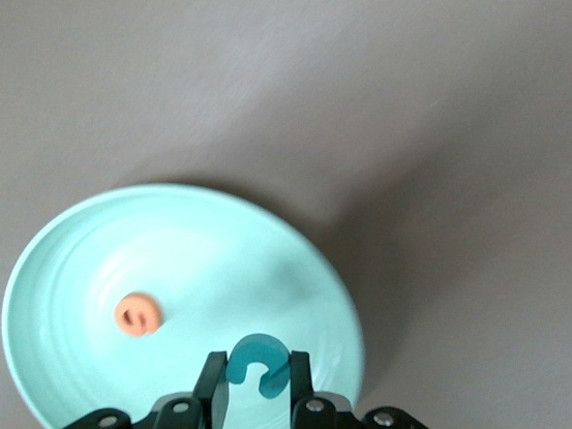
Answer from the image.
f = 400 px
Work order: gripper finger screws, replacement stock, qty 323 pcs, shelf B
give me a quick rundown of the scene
A round turquoise plate sits on a plain grey surface, with a small orange piece on it. Two black gripper fingers come in from the bottom edge, with a curved teal piece between them. A soft shadow falls across the surface to the upper right.
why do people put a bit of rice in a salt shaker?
The rice absorbs moisture so the salt doesn't clump.
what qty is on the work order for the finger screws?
323 pcs
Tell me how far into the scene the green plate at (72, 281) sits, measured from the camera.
22.6 cm
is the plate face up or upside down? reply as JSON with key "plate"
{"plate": "face up"}
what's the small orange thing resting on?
the turquoise plate
